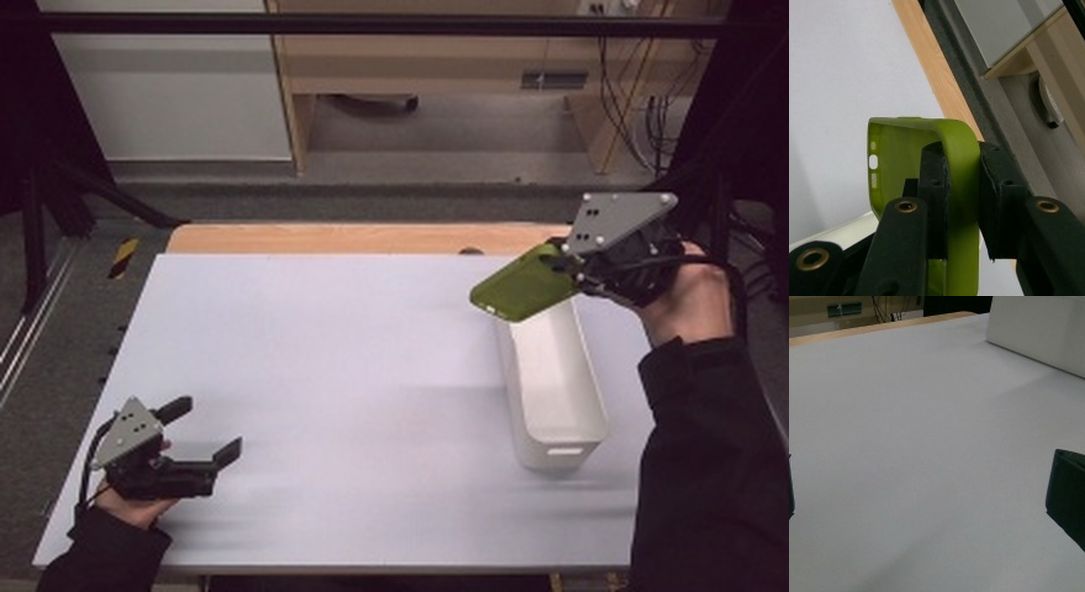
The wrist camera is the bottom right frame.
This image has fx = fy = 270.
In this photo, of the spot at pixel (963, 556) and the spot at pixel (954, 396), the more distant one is the spot at pixel (954, 396).
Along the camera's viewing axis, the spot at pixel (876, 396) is 29.2 centimeters out.
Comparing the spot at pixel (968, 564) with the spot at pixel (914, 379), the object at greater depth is the spot at pixel (914, 379).
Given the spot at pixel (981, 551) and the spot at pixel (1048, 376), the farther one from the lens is the spot at pixel (1048, 376).
